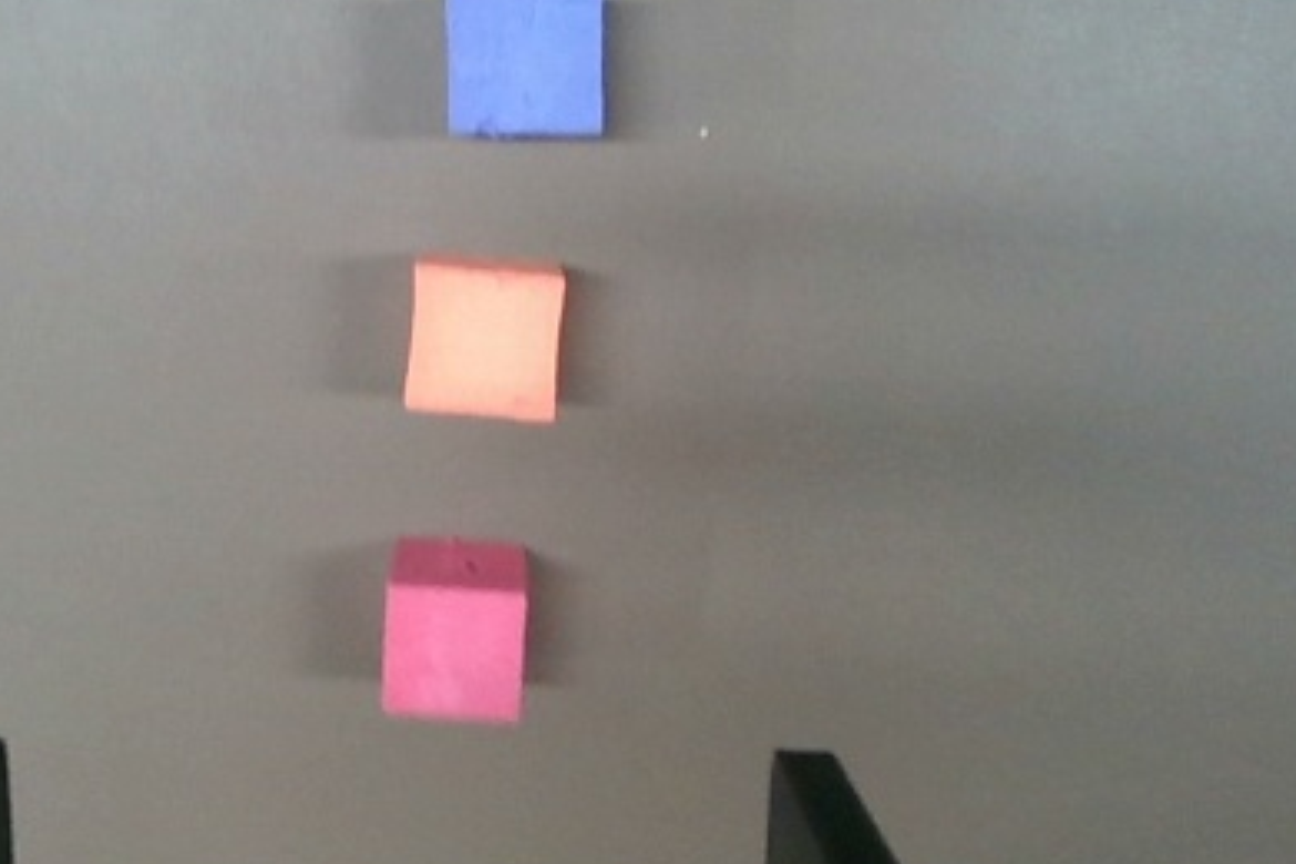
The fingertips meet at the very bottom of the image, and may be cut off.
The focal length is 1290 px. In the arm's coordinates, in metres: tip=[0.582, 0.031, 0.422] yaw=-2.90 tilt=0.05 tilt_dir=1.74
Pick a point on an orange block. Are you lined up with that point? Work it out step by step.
Orange block: pixel (486, 320)
Going straight down, the gripper lands at: (451, 361)
Error right in the picture ≈ 0.014 m
Error up in the picture ≈ 0.017 m
Picture right, in the arm's axes = (cos(yaw), sin(yaw)) = (cos(-2.90), sin(-2.90)) = (-0.971, -0.239)
Picture up, in the arm's axes = (-sin(yaw), cos(yaw)) = (0.239, -0.971)
Move = error right × picture right + error up × picture up = 0.014 × (-0.971, -0.239) + 0.017 × (0.239, -0.971) = (-0.010, -0.020) m
Target = tip + move = (0.582, 0.031) + (-0.010, -0.020) = (0.572, 0.011) m
Distance to move = √((-0.010)² + (-0.020)²) = 0.022 m
Lined up (within 0.02 m)? 0.022 ≥ 0.02, so no
